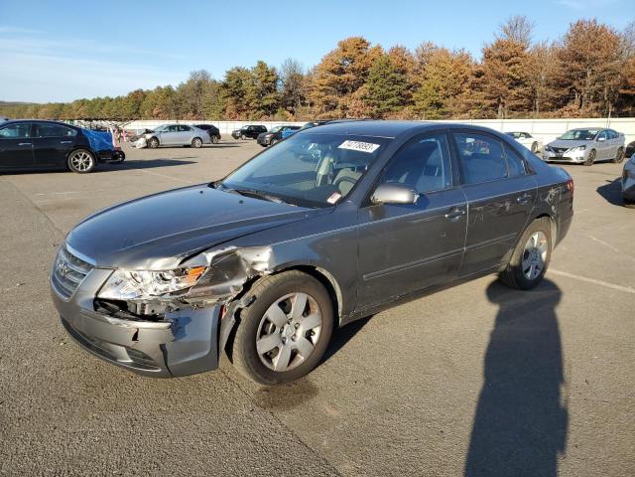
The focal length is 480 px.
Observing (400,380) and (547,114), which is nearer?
(400,380)

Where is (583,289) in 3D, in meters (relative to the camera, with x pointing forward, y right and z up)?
(5.04, 2.78, -0.53)

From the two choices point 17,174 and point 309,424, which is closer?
point 309,424

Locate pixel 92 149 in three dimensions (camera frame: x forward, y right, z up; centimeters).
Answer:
(1566, -729, 288)

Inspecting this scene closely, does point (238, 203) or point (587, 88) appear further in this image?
point (587, 88)

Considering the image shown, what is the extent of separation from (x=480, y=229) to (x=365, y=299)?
1402mm

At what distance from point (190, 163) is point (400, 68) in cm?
4495

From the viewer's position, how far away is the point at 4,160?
14125 mm

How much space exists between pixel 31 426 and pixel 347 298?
1994mm

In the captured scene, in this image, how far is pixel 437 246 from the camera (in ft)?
12.6

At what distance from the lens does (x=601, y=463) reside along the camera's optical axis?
2438mm

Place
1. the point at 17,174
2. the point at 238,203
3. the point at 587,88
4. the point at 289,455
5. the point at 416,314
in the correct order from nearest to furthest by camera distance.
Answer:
the point at 289,455, the point at 238,203, the point at 416,314, the point at 17,174, the point at 587,88

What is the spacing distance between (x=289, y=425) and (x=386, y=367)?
94 centimetres

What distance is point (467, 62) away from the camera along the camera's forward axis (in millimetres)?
57344

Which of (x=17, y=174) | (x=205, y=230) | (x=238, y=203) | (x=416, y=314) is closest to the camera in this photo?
(x=205, y=230)

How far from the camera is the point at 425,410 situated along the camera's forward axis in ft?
9.41

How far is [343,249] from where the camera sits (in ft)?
10.6

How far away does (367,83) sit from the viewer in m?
57.7

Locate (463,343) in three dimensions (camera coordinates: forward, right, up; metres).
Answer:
(3.74, 1.13, -0.81)

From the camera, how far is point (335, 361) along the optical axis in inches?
135

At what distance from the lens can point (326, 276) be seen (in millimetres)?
3195

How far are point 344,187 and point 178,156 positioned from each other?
880 inches

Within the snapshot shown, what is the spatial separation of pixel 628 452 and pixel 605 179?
15011 millimetres
